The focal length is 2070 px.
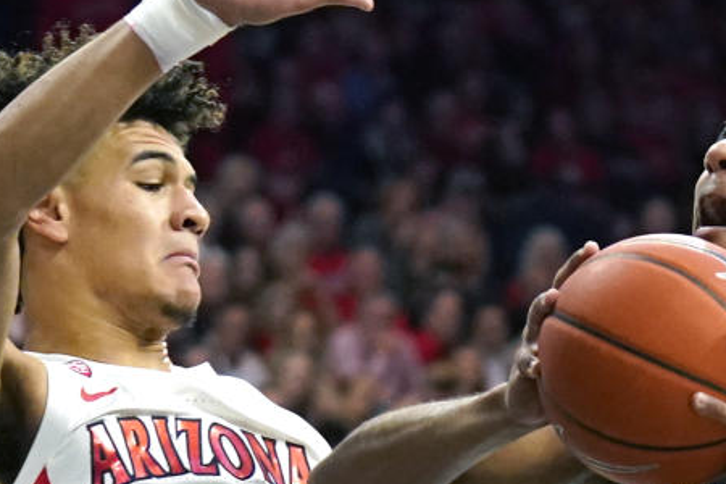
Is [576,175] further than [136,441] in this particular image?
Yes

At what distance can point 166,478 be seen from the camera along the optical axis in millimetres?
3467

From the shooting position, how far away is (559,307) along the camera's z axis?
2.87 meters

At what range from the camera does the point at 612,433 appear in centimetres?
279

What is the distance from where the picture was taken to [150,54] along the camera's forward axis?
3.19m

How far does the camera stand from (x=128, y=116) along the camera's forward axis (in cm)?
389

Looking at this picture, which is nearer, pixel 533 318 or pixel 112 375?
pixel 533 318

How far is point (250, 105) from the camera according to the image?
12.2 meters

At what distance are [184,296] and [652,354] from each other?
4.19ft

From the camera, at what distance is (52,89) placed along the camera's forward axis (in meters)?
3.15

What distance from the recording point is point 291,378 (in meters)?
9.06

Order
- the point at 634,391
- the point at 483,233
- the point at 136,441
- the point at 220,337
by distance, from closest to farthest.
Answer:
the point at 634,391 → the point at 136,441 → the point at 220,337 → the point at 483,233

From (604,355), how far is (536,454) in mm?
592

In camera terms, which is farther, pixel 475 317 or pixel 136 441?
pixel 475 317

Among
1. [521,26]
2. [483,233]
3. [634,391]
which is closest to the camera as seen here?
[634,391]

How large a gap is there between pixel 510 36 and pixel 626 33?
980 mm

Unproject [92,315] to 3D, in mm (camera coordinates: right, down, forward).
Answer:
(-492, 134, 3791)

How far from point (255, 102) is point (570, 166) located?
2003 mm

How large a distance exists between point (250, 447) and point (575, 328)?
38.4 inches

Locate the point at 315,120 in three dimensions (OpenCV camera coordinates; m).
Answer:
(-0.28, -0.71, 12.21)

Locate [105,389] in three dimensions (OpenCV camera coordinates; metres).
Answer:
(-0.44, 0.25, 3.58)

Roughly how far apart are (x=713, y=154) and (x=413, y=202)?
799 centimetres

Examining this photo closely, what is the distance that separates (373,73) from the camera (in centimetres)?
1271
